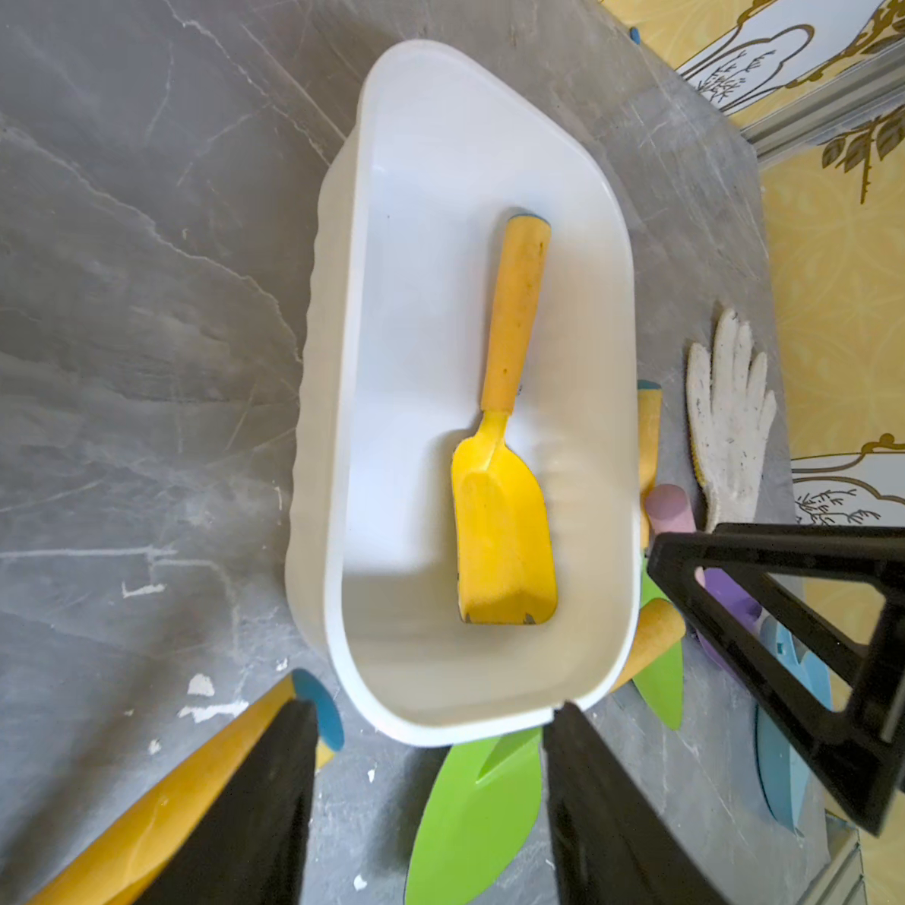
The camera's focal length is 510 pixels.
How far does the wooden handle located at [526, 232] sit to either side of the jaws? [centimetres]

5.8 cm right, roughly.

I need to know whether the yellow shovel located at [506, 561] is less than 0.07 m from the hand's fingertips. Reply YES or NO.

NO.

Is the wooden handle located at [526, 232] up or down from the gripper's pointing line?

Go up.

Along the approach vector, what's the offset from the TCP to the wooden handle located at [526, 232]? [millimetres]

Around 228 mm to go.

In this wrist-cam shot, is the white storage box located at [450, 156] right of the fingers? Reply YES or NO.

YES.

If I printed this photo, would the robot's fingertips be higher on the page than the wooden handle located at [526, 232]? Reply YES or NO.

NO.

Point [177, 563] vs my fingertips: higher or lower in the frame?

Point [177, 563] is higher in the frame.

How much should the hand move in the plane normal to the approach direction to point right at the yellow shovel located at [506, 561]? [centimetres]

It's 4.3 cm right and 7.4 cm down.

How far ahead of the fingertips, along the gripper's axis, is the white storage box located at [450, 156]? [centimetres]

Looks like 22.0 cm.

